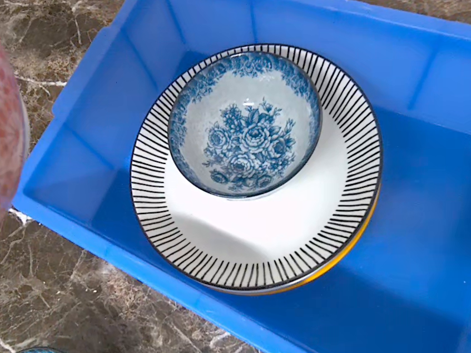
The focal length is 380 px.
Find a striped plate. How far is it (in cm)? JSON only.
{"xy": [264, 243], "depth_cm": 30.0}
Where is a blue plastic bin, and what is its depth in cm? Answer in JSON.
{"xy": [439, 322], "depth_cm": 28.3}
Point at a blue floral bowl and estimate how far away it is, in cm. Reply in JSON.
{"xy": [246, 115], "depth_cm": 32.9}
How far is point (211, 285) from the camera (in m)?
0.274
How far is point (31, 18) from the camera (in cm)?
50.8
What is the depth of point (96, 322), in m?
0.353
